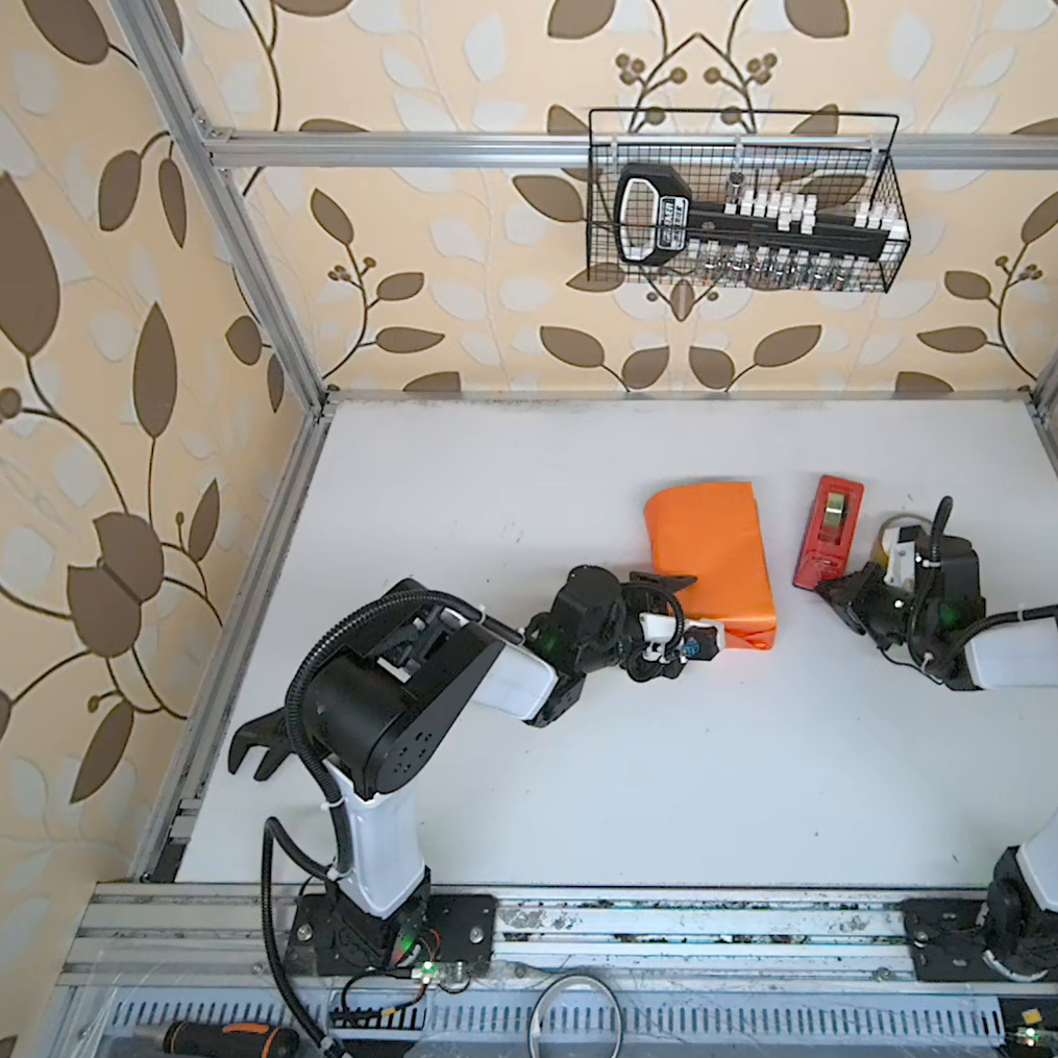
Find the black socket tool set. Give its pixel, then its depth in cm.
(657, 219), 85.4 cm
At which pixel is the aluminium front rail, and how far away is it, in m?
(120, 939), 0.768 m
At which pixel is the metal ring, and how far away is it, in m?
(558, 980), 0.690 m
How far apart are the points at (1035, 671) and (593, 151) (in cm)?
72.1
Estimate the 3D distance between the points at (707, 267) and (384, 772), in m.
0.65
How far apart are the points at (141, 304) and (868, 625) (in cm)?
89.7
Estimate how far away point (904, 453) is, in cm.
117.9
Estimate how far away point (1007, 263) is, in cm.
107.4
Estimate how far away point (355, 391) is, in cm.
126.1
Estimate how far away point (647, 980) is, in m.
0.73
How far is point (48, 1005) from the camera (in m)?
0.73
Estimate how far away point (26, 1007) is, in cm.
72.5
